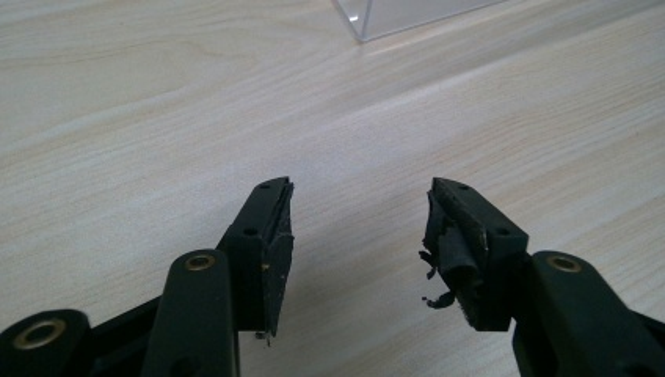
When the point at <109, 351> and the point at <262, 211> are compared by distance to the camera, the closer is the point at <109, 351>.
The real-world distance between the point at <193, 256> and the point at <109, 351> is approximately 0.022 metres.
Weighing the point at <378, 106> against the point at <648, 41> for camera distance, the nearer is the point at <378, 106>.
